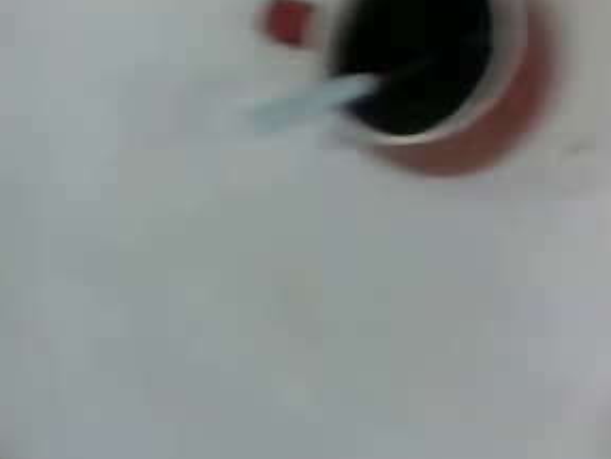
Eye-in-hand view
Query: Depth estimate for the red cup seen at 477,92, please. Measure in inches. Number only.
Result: 21
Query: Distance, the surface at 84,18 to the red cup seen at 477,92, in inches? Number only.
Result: 10
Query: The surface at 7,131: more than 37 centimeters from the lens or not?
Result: Yes.
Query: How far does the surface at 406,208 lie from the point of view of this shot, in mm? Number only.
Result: 629
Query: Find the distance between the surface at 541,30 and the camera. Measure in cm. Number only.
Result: 61
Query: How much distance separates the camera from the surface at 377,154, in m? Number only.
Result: 0.64
